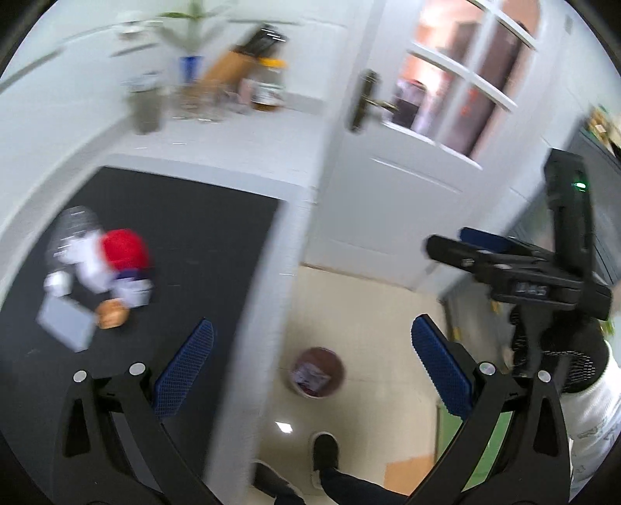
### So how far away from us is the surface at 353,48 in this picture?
I'd say 51.5 cm.

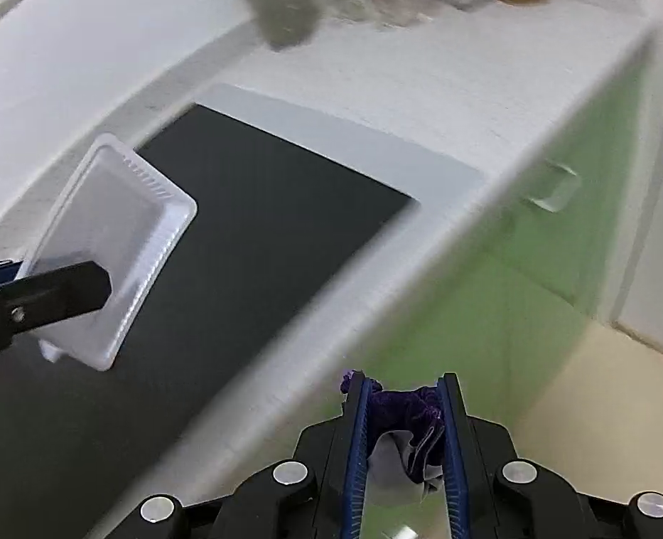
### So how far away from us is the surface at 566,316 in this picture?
I'd say 75.1 cm.

